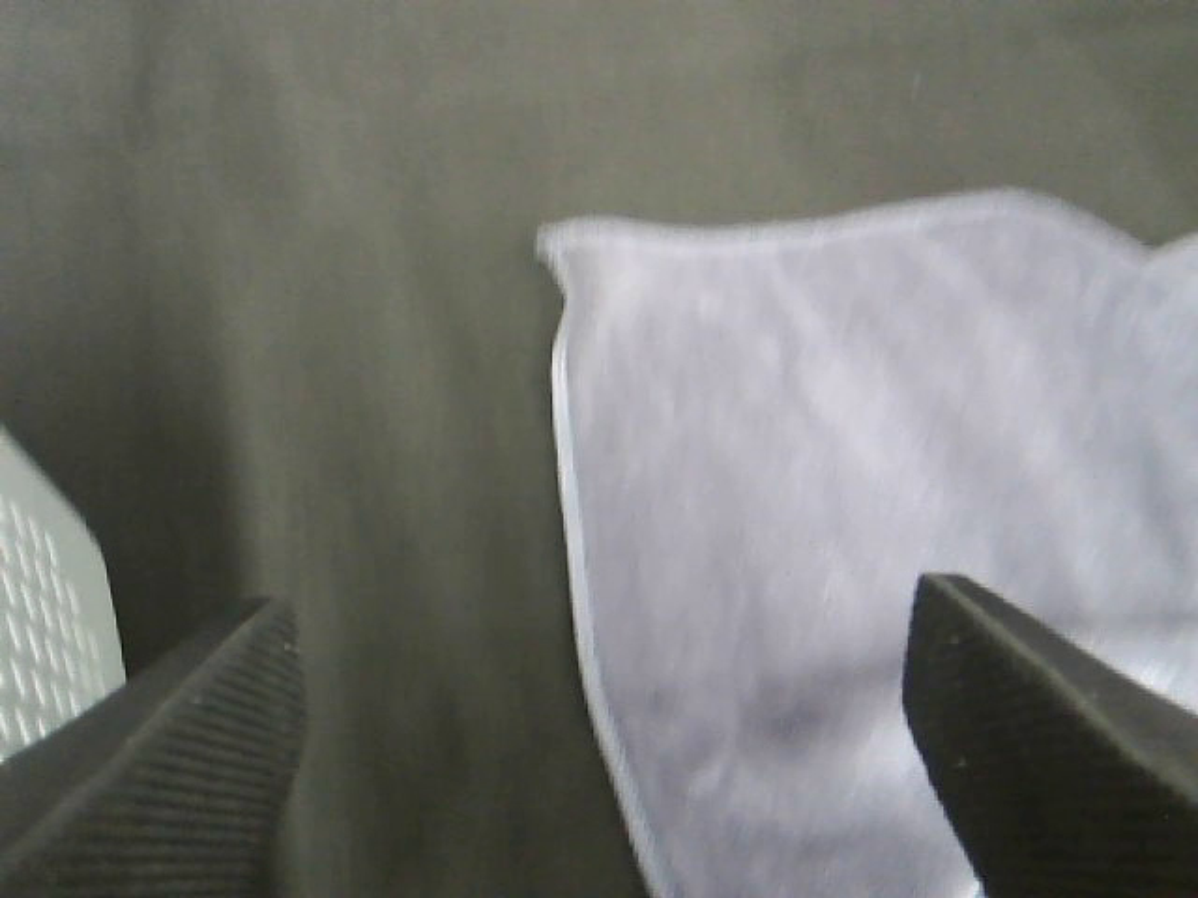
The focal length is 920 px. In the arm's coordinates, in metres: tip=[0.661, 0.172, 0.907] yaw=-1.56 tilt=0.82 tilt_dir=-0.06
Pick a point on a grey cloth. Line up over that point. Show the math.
Grey cloth: at (813, 412)
Where the gripper would land: (536, 768)
Gap right in the image ≈ 0.098 m
Gap up in the image ≈ 0.123 m
Image right, in the arm's axes = (cos(yaw), sin(yaw)) = (cos(-1.56), sin(-1.56)) = (0.011, -1.000)
Image up, in the arm's axes = (-sin(yaw), cos(yaw)) = (1.000, 0.011)
Move = gap right × image right + gap up × image up = 0.098 × (0.011, -1.000) + 0.123 × (1.000, 0.011) = (0.124, -0.097) m
Goal = tip + move = (0.661, 0.172) + (0.124, -0.097) = (0.785, 0.075) m
Distance to move = √(0.124² + (-0.097)²) = 0.157 m
Lined up before the move (within 0.02 m)? 0.157 ≥ 0.02, so no
